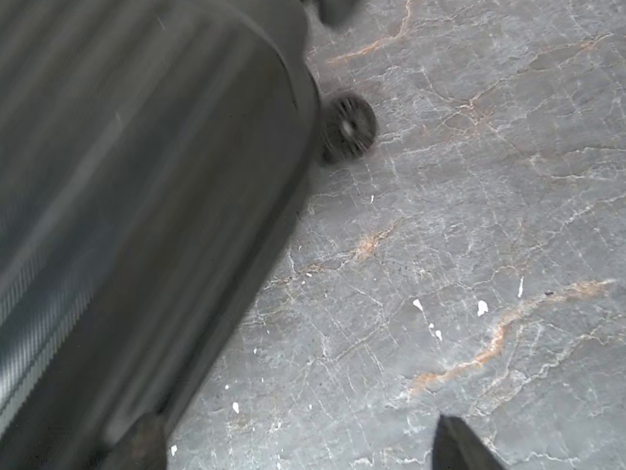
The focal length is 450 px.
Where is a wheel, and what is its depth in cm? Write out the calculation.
Position in the image: (348, 113)
Edge pixels: (349, 159), (351, 92)
Span in pixels = √((351 - 349)² + (159 - 92)²) = 67 px
Actual span ≈ 5.9 cm
Distance = focal length · actual span / span in pixels = 450 · 5.9 / 67 = 39.6 cm
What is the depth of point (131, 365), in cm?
17.3
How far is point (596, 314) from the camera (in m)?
0.331
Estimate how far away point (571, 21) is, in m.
0.424
